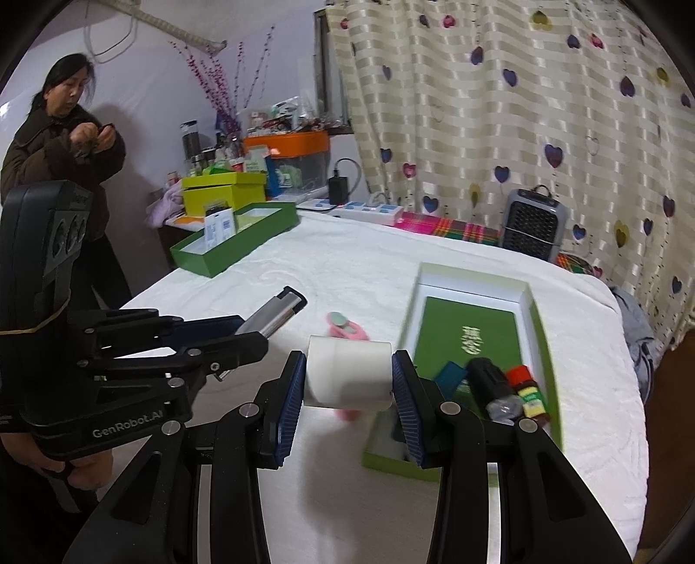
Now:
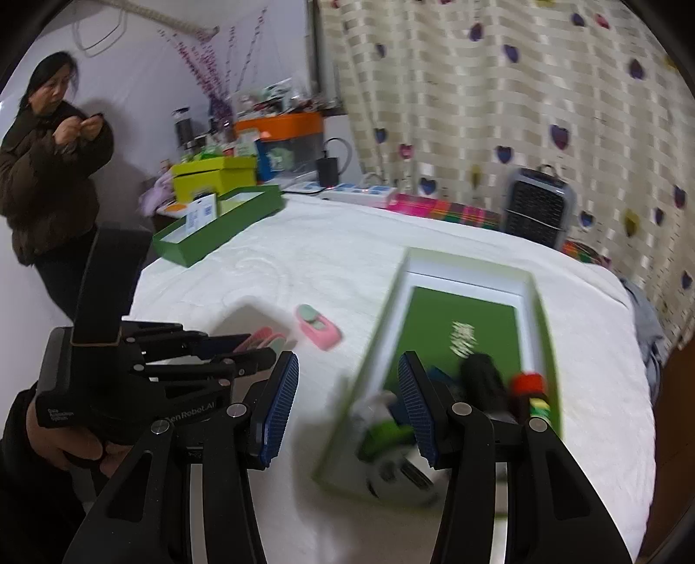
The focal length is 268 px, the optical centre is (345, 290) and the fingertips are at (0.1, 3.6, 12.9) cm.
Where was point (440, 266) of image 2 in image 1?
[450, 279]
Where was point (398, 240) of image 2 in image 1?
[412, 256]
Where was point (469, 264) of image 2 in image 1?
[475, 277]
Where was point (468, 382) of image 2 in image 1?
[474, 376]
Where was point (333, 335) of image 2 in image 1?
[362, 338]
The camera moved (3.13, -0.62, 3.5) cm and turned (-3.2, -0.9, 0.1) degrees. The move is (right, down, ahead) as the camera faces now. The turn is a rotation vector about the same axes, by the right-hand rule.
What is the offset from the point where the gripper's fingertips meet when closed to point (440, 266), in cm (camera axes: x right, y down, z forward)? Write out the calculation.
Same point in image 1: (450, 279)
Lens distortion: too large to triangulate
Estimated depth: about 27.7 cm
Right of the camera: about 10.2 cm
Down from the camera: about -2.7 cm
From the fingertips = (right, down, depth) - fingertips = (10.2, -2.7, 27.7) - (0.1, 3.6, 12.9) = (10.1, -6.3, 14.8) cm
Between the fingers? no
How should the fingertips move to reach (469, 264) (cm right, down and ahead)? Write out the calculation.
Same point in image 1: (475, 277)
Lens distortion: too large to triangulate
Estimated depth: about 26.4 cm
Right of the camera: about 13.2 cm
Down from the camera: about -2.8 cm
From the fingertips = (right, down, depth) - fingertips = (13.2, -2.8, 26.4) - (0.1, 3.6, 12.9) = (13.1, -6.4, 13.5) cm
Between the fingers? no
